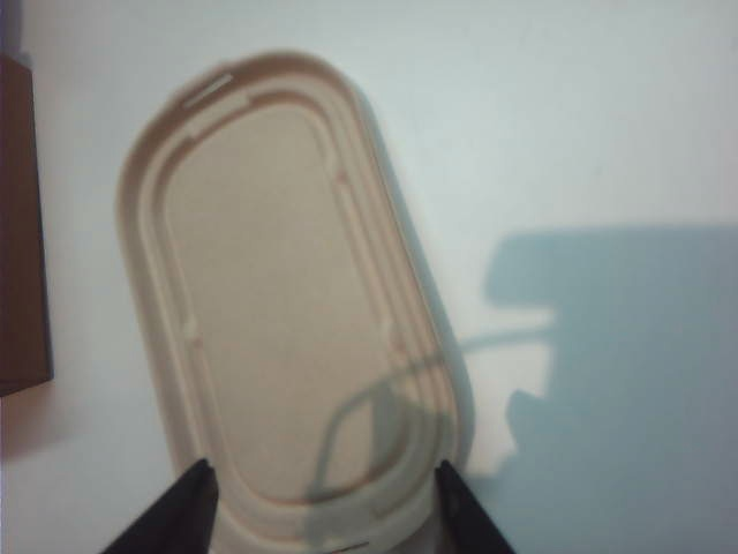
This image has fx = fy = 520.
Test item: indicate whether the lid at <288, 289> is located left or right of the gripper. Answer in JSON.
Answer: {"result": "left"}
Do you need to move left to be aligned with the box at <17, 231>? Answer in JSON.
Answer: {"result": true}
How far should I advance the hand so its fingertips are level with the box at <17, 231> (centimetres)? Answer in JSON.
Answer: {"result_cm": 17.6}
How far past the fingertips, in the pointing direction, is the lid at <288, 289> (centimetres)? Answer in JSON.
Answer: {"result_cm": 11.3}
